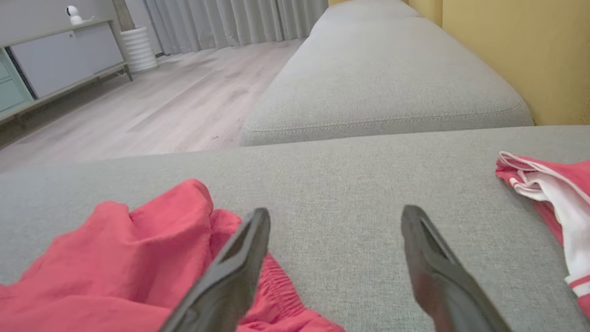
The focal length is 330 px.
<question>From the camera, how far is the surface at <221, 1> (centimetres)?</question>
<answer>Its depth is about 357.2 centimetres.</answer>
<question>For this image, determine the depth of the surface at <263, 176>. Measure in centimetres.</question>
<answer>It's 36.2 centimetres away.</answer>
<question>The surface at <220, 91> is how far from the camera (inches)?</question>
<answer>I'd say 87.3 inches.</answer>
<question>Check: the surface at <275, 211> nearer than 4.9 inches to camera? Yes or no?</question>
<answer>No</answer>
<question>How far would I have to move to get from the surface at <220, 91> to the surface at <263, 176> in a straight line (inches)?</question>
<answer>~77.5 inches</answer>
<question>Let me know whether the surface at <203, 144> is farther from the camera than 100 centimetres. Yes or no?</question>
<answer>Yes</answer>
